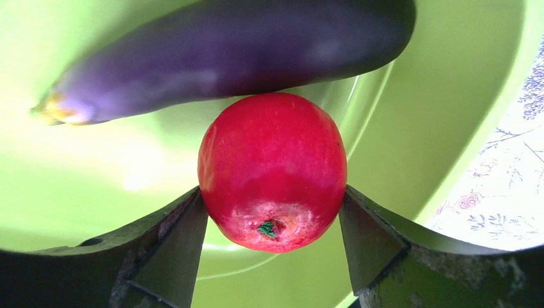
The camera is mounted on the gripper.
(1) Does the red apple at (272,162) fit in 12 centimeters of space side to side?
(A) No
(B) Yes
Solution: (B) Yes
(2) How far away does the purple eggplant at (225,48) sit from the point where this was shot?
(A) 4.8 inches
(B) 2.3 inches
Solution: (A) 4.8 inches
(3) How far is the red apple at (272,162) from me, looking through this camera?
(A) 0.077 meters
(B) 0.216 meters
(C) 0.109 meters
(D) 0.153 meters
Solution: (C) 0.109 meters
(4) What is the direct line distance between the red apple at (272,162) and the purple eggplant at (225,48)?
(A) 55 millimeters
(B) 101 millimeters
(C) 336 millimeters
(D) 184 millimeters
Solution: (A) 55 millimeters
